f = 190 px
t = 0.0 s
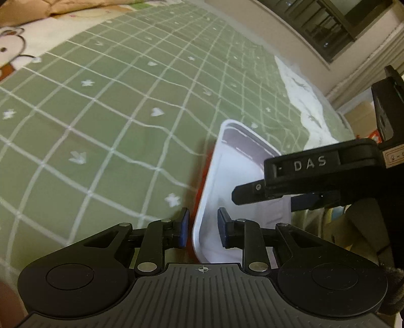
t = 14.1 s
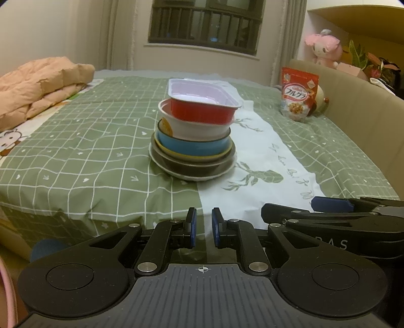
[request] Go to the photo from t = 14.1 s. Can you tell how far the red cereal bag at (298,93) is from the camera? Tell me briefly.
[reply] Around 77.4 centimetres.
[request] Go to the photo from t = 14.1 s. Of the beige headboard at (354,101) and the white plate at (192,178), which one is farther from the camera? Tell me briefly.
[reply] The beige headboard is the farther one.
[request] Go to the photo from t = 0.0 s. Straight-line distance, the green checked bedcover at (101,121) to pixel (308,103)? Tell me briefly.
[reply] Close to 77.4 centimetres.
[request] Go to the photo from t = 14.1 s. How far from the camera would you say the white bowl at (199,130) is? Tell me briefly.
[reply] Maybe 30.8 centimetres.
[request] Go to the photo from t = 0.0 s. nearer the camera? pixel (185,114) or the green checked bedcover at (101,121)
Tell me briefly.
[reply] The green checked bedcover at (101,121) is the nearer one.
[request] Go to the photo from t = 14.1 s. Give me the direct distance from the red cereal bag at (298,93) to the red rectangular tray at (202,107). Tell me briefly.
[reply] 72.0 centimetres or so.
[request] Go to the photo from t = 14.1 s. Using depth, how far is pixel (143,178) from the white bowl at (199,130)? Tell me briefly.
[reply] The distance is about 13.3 centimetres.
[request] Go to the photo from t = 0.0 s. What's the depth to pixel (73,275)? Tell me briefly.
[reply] About 4.7 centimetres.
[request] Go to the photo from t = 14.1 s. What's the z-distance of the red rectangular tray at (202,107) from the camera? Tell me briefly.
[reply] That's 28.3 centimetres.
